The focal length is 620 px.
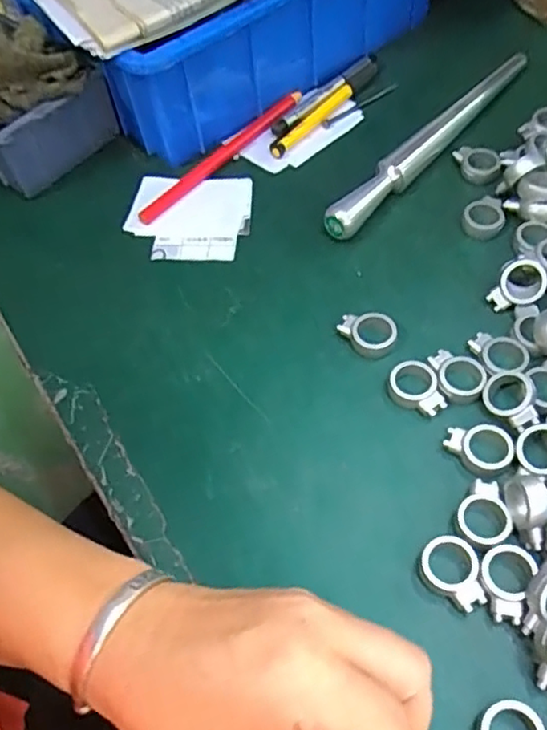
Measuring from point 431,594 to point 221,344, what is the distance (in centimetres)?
17.7

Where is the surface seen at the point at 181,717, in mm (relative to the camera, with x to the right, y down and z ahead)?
(-29, 111, 191)

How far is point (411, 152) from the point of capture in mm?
423

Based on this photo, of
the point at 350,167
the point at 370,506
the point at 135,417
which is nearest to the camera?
the point at 370,506

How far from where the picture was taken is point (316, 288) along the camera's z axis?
1.275ft

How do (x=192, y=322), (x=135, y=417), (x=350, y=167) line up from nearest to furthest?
1. (x=135, y=417)
2. (x=192, y=322)
3. (x=350, y=167)

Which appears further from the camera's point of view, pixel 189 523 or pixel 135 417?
pixel 135 417

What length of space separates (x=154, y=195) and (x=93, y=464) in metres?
0.20

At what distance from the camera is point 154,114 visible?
0.43 metres

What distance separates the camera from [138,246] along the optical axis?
419 millimetres

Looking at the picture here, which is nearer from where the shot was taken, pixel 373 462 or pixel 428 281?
pixel 373 462

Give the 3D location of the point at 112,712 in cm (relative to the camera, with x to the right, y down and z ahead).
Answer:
(-5.3, 11.4, 20.0)

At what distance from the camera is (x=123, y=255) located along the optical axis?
41.9 centimetres

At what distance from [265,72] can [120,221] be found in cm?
14.8

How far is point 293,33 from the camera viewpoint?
44.4 centimetres

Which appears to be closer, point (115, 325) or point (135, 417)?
point (135, 417)

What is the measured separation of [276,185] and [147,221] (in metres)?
0.09

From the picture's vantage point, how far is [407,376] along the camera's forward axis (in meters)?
0.34

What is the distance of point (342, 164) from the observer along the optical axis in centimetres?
44.6

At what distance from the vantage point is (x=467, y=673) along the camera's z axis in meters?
0.26

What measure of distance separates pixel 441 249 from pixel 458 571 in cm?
20.7

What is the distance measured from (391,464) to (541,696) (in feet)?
0.41

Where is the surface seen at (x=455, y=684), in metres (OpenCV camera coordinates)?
(0.078, 0.137, 0.255)
